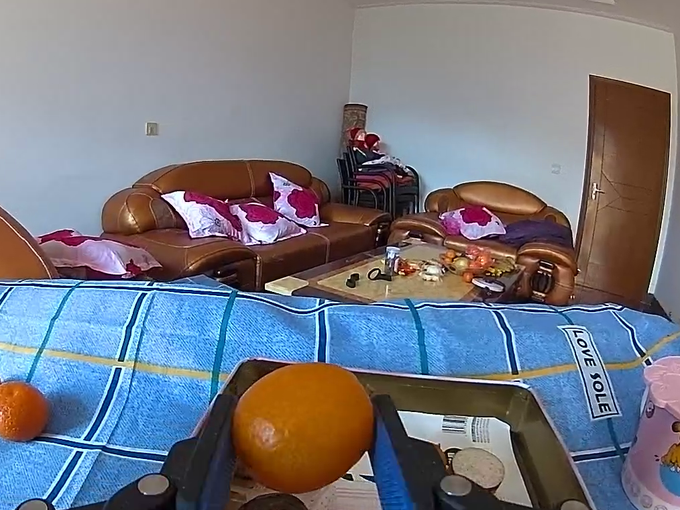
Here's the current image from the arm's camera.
**If the camera's view of one object were obstructed by the other after lining them up, which would be doing the obstructing, the smaller orange at <17, 411> or the larger orange at <304, 423>?
[A] the larger orange
[B] the smaller orange**
A

**A rangefinder aimed at the smaller orange at <17, 411> accidentally measured the larger orange at <304, 423> instead. Is the resulting reading for the smaller orange at <17, 411> too low or too high?
[A] too low
[B] too high**
A

**To hide the part of the blue checked cloth at <129, 362>, which half of the photo should you cover, the right or left?
[A] left
[B] right**
A

**If you guide a person facing the camera toward the blue checked cloth at <129, 362> by clock directions, with 12 straight ahead, is it closer to 3 o'clock or 9 o'clock?
[A] 3 o'clock
[B] 9 o'clock**
A

**If a laser pointer held at the smaller orange at <17, 411> put its dot on the larger orange at <304, 423>, in which direction across the image was it shining, left or right?
[A] left
[B] right**
B

**After turning the image a quarter turn clockwise, would the larger orange at <304, 423> sit above or below the smaller orange at <17, 411>?
[A] above
[B] below**
B

